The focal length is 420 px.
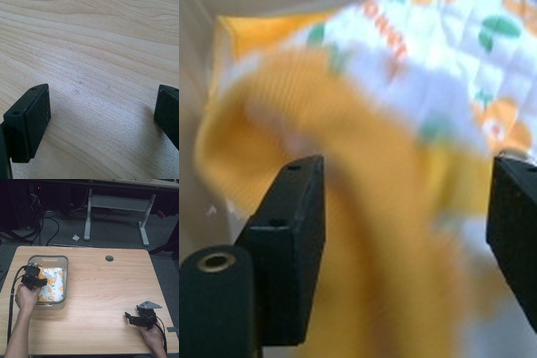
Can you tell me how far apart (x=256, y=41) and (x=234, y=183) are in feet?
0.216

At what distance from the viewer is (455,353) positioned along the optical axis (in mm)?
99

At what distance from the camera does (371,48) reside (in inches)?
5.80

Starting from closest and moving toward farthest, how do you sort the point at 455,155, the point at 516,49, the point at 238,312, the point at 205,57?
the point at 238,312 < the point at 455,155 < the point at 516,49 < the point at 205,57

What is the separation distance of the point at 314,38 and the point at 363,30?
0.018m

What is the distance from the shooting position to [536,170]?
9.2 cm

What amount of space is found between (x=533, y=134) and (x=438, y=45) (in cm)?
4.6

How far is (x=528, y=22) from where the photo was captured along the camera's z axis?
149 millimetres

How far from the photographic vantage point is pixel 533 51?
0.146 metres

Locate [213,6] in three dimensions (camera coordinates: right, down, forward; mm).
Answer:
(-65, -77, 188)

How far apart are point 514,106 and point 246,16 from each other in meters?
0.129

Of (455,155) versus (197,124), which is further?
(197,124)

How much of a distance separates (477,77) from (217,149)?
0.313ft

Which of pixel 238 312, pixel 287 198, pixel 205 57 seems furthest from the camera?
pixel 205 57

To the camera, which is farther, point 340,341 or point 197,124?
point 197,124

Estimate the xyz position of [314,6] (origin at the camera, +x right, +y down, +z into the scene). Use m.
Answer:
(-0.021, -0.084, 0.204)

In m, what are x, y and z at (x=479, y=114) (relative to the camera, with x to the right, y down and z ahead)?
(0.042, -0.023, 0.147)

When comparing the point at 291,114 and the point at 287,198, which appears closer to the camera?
the point at 287,198

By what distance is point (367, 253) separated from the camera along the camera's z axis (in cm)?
11.4

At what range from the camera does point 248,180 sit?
0.467ft

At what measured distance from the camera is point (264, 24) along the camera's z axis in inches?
7.08

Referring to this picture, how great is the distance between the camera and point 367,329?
112 millimetres

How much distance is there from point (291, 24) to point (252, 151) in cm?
6.1
